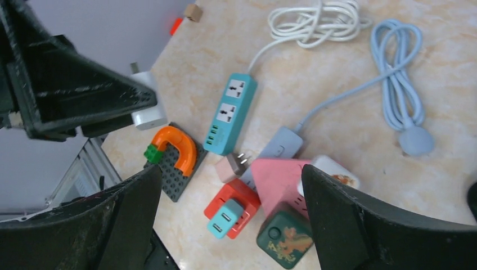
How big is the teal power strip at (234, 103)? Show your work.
Real span: about 15.7 cm
Endpoints: (215, 153), (246, 74)
Apparent span = sqrt((246 - 215)^2 + (153 - 74)^2) = 85 px
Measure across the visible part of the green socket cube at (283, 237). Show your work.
Real span: about 6.3 cm
Endpoints: (269, 255), (302, 215)
Apparent span = sqrt((302 - 269)^2 + (255 - 215)^2) = 52 px
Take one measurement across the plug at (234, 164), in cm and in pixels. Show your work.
Real span: about 5.9 cm
Endpoints: (217, 173), (246, 159)
Apparent span = sqrt((246 - 217)^2 + (173 - 159)^2) = 32 px
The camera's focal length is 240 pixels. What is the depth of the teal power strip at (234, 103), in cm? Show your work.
Depth = focal length * real span / apparent span = 240 * 15.7 / 85 = 44.3 cm
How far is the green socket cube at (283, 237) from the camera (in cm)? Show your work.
Depth = focal length * real span / apparent span = 240 * 6.3 / 52 = 29.1 cm
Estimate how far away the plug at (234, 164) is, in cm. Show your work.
Depth = focal length * real span / apparent span = 240 * 5.9 / 32 = 44.2 cm
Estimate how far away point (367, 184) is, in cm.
34.6
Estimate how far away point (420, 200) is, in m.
0.313
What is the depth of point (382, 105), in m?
0.362
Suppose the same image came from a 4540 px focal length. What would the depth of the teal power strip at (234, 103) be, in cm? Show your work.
Depth = focal length * real span / apparent span = 4540 * 15.7 / 85 = 838.6 cm
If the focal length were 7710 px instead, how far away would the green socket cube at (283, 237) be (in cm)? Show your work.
Depth = focal length * real span / apparent span = 7710 * 6.3 / 52 = 934.1 cm
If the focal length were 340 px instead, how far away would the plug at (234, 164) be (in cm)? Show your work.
Depth = focal length * real span / apparent span = 340 * 5.9 / 32 = 62.7 cm
